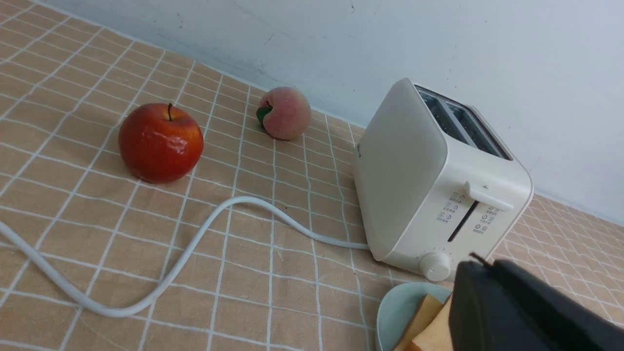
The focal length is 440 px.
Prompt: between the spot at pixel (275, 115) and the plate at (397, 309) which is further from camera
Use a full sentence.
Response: In this photo, of the spot at pixel (275, 115) and the plate at (397, 309), the more distant one is the spot at pixel (275, 115).

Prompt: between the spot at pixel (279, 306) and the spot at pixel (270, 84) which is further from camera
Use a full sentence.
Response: In this photo, of the spot at pixel (279, 306) and the spot at pixel (270, 84), the more distant one is the spot at pixel (270, 84).

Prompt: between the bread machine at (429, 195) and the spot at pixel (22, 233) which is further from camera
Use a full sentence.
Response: In this photo, of the bread machine at (429, 195) and the spot at pixel (22, 233), the more distant one is the bread machine at (429, 195).

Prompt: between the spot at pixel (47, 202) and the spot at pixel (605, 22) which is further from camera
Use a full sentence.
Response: In this photo, of the spot at pixel (47, 202) and the spot at pixel (605, 22), the more distant one is the spot at pixel (605, 22).

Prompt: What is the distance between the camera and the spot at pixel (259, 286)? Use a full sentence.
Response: From the lens, the spot at pixel (259, 286) is about 41.3 cm away.

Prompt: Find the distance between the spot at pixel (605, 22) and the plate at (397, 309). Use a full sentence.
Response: The vector from the spot at pixel (605, 22) to the plate at (397, 309) has a length of 67.9 cm.

